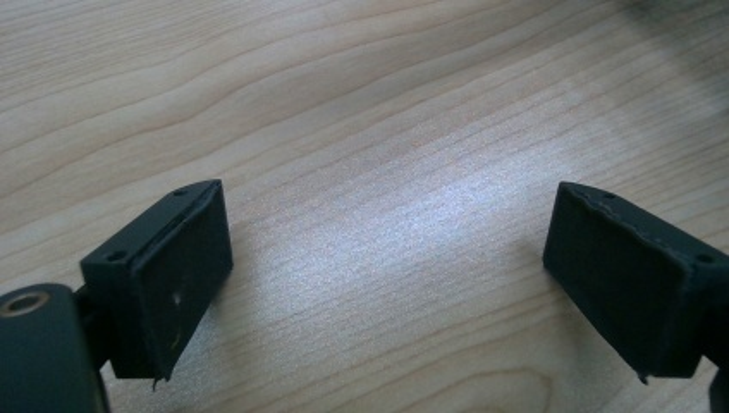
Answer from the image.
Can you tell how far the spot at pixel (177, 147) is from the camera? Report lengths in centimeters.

11.6 centimeters

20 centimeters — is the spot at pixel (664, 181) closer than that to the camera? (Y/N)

Y

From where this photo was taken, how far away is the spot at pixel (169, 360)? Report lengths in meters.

0.068 meters

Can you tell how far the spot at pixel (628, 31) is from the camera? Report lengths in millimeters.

140 millimeters

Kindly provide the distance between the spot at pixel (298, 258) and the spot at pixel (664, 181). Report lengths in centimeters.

11.7 centimeters

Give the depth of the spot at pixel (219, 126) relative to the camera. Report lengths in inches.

4.7 inches

